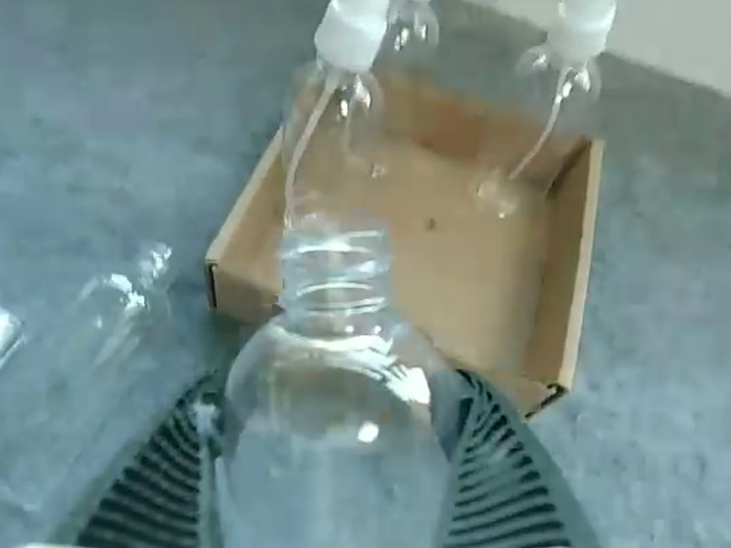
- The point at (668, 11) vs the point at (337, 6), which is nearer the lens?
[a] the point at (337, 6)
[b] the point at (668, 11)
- a
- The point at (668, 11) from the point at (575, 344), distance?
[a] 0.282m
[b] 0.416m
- a
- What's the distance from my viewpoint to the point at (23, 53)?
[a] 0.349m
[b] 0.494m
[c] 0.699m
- a
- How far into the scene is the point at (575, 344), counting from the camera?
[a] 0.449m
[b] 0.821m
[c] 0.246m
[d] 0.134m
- c
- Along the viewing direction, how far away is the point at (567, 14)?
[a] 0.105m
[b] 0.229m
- b
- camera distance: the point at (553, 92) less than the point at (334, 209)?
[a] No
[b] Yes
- b
